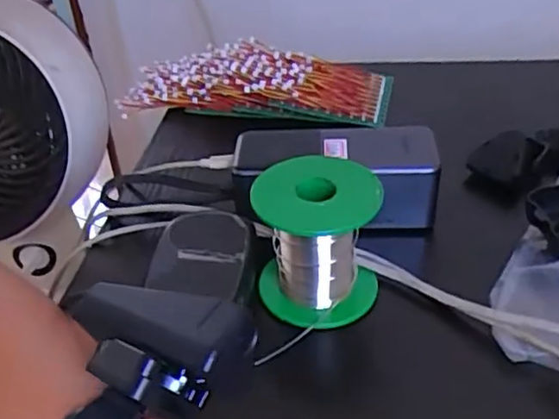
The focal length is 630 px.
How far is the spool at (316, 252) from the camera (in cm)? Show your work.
Edge pixels: (316, 154), (316, 328)
Real size ≈ 9.7 cm
Apparent size = 328 − 154 = 174 px
Depth = focal length × real size / apparent size = 630 × 9.7 / 174 = 35.1 cm
